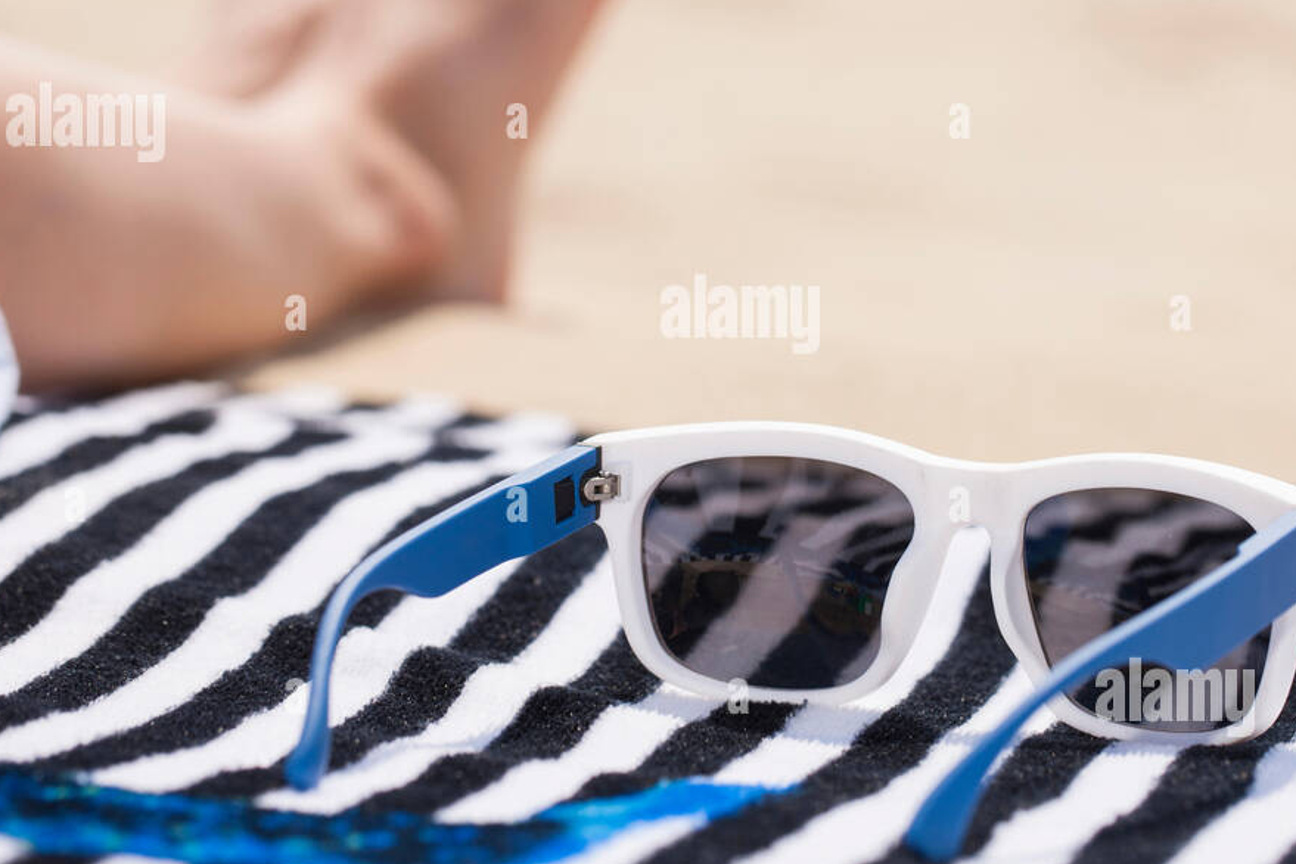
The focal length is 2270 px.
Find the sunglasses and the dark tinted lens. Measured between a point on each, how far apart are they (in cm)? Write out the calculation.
Sunglasses: at (872, 561), depth ≈ 43.3 cm
Dark tinted lens: at (773, 566), depth ≈ 43.6 cm
Offset across the image ≈ 1.9 cm
Depth offset = 43.6 − 43.3 = 0.3 cm
Total distance = √(offset across the image² + depth offset²) = √(1.9² + 0.3²) = 1.9 cm
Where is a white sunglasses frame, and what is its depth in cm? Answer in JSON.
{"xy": [932, 544], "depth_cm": 43.0}
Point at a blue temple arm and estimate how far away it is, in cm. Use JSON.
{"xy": [1144, 640], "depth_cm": 38.7}
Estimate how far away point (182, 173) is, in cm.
60.6
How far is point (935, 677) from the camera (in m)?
0.442
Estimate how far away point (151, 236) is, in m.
0.590
